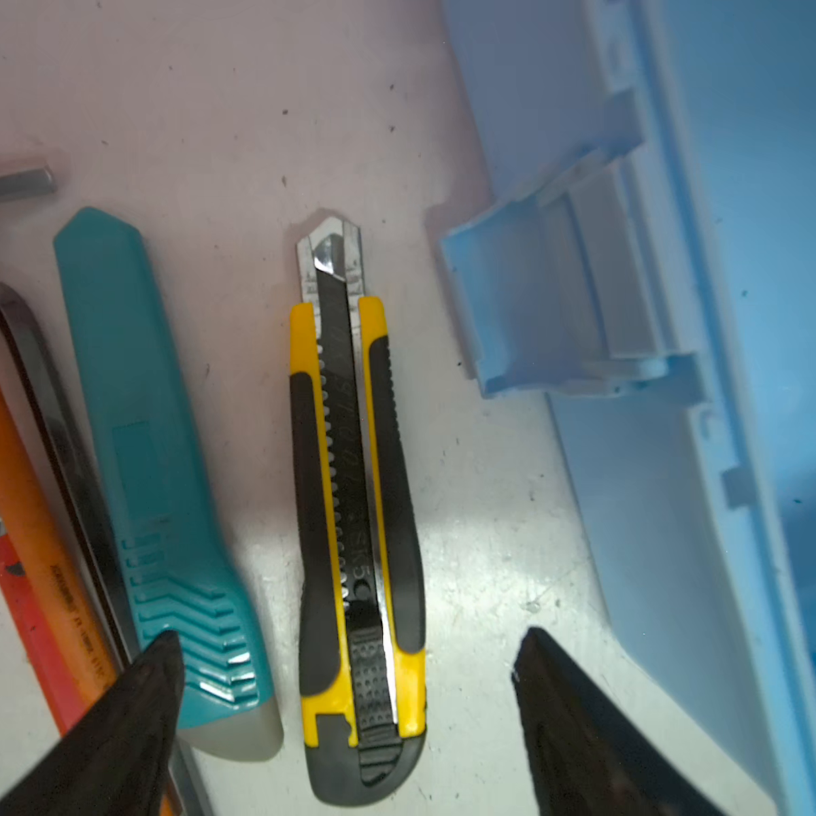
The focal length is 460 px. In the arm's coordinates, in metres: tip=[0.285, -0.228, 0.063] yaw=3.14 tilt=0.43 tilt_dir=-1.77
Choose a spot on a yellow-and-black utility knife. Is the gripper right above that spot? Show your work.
Yellow-and-black utility knife: pixel (362, 593)
Spot straight below the gripper: (330, 579)
Error right in the picture ≈ 0.010 m
Error up in the picture ≈ -0.005 m
Picture right, in the arm's axes = (cos(yaw), sin(yaw)) = (cos(3.14), sin(3.14)) = (-1.000, 0.002)
Picture up, in the arm's axes = (-sin(yaw), cos(yaw)) = (-0.002, -1.000)
Move = error right * picture right + error up * picture up = 0.010 * (-1.000, 0.002) + (-0.005) * (-0.002, -1.000) = (-0.010, 0.005) m
Goal = tip + move = (0.285, -0.228) + (-0.010, 0.005) = (0.275, -0.223) m
Length of the move = sqrt((-0.010)^2 + 0.005^2) = 0.011 m
Lined up (within 0.02 m)? 0.011 < 0.02, so yes
